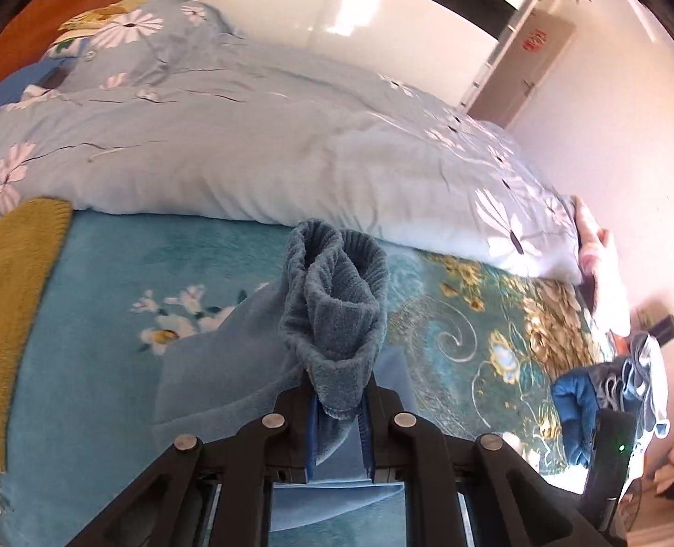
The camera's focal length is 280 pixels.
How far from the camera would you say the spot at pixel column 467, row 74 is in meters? 1.284 m
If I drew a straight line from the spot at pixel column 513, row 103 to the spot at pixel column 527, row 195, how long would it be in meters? 2.599 m
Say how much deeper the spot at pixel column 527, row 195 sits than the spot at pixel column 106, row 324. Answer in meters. 0.403 m
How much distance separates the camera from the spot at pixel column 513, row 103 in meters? 2.166 m
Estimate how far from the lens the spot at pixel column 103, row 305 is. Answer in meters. 0.237 m
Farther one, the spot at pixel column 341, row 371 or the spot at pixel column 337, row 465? The spot at pixel column 337, row 465
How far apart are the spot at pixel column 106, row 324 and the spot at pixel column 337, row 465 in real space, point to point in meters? 0.276 m
